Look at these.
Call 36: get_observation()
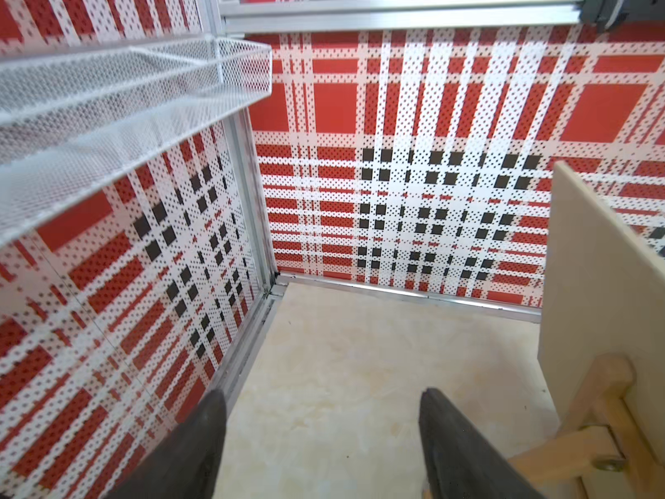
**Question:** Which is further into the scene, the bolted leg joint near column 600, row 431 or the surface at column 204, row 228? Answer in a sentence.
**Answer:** Between the bolted leg joint near column 600, row 431 and the surface at column 204, row 228, the more distant from the lens is the surface at column 204, row 228.

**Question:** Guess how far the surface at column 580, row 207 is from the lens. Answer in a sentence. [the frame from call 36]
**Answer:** Looking through the camera, the surface at column 580, row 207 is about 23.9 cm away.

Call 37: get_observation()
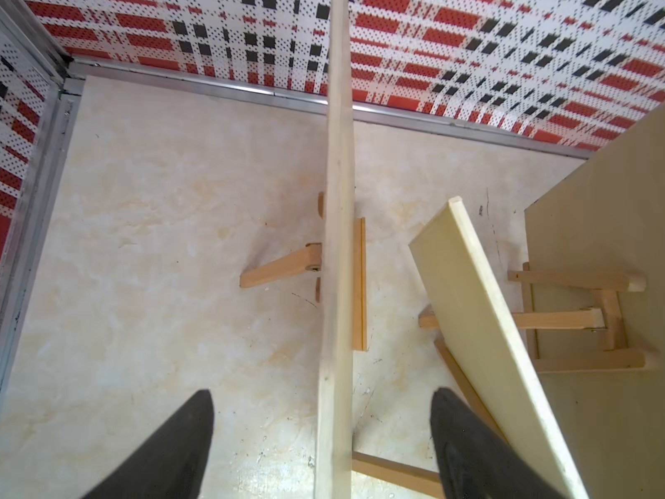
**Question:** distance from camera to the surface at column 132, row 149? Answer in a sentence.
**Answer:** The z-distance from the camera to the surface at column 132, row 149 is 44.0 cm.

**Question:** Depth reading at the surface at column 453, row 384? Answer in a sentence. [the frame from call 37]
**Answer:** From the look of it, the surface at column 453, row 384 is 48.5 cm from the camera.

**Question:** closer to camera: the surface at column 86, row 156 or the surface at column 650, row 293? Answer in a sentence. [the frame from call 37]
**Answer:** Between the surface at column 86, row 156 and the surface at column 650, row 293, the one that comes first in depth is the surface at column 650, row 293.

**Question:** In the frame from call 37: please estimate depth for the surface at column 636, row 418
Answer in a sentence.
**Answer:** Relative to the camera, the surface at column 636, row 418 sits at a depth of 29.8 cm.

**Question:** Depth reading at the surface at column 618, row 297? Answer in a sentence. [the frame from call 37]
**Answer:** Measured from the camera, the surface at column 618, row 297 is 31.5 cm away.

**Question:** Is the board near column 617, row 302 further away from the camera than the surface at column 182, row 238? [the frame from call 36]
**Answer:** no

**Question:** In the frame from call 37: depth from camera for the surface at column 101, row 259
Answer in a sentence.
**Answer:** The distance between the lens and the surface at column 101, row 259 is 39.9 cm.

